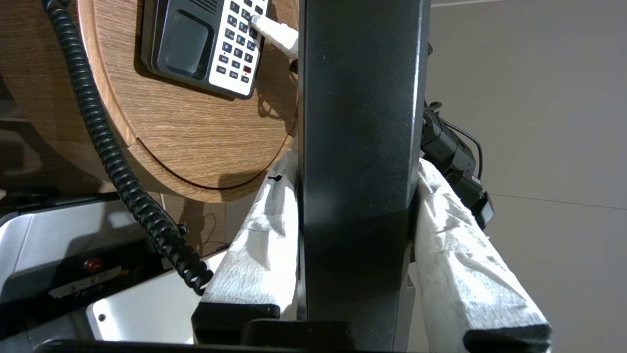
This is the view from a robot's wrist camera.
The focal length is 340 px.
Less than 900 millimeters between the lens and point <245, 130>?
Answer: yes
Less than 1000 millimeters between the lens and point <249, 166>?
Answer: yes
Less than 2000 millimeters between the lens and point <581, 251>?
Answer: yes
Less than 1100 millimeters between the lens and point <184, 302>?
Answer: yes
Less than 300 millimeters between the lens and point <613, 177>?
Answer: no
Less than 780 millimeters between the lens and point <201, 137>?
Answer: yes
